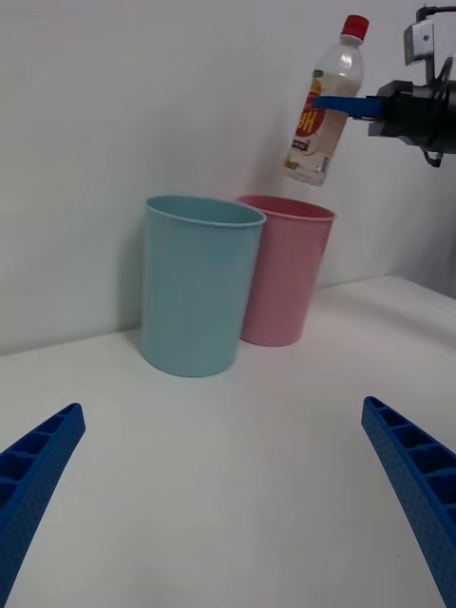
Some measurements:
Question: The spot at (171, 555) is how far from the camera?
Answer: 27.8 centimetres

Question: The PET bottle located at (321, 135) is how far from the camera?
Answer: 49.7 centimetres

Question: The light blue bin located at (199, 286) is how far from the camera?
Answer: 44.1 centimetres

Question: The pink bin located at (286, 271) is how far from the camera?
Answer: 53.9 centimetres

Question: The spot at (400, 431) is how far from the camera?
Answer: 12.4 centimetres

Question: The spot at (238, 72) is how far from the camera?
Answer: 55.5 centimetres

